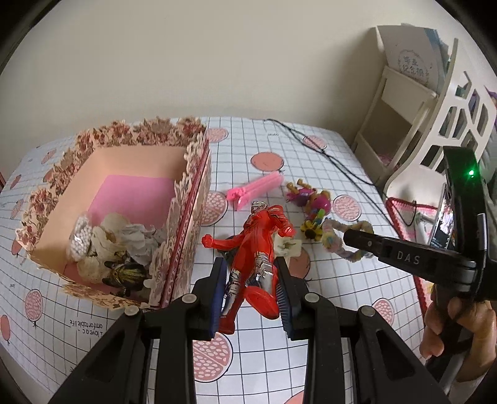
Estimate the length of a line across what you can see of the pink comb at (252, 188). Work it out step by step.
True size ≈ 9.8 cm
Edge pixels: (231, 200), (280, 173)
Size in pixels = sqrt((280 - 231)^2 + (200 - 173)^2) = 56 px
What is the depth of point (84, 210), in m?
0.25
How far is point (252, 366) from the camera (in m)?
0.17
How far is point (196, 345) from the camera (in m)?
0.18
